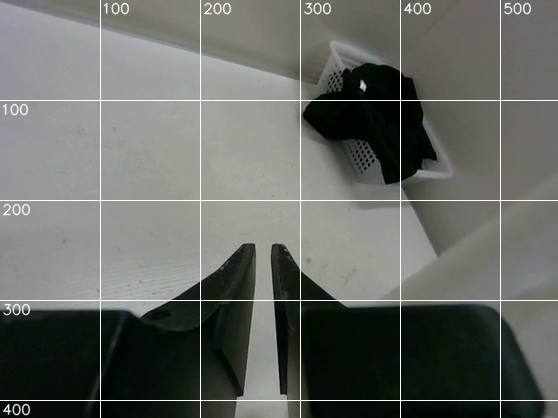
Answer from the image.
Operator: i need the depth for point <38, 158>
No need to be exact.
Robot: Approximately 385 mm.
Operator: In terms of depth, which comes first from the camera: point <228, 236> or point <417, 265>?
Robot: Point <228, 236>.
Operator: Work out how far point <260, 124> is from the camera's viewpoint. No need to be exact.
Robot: Approximately 630 mm.
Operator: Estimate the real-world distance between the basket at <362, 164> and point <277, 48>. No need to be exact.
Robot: Approximately 307 mm.
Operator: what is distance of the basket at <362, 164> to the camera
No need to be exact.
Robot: Approximately 694 mm.
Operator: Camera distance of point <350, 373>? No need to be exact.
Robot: Approximately 30 mm.
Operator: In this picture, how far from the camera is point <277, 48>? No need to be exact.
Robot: Approximately 723 mm.
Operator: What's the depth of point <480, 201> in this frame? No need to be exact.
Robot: Approximately 732 mm.
